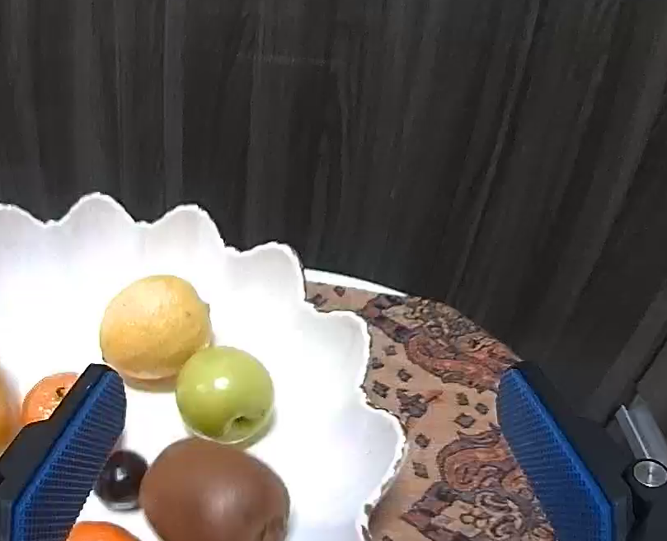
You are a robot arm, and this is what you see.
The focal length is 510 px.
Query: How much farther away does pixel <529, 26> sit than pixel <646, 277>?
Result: 18.0cm
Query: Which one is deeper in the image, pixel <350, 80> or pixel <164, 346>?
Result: pixel <350, 80>
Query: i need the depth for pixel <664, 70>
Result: 32.6cm
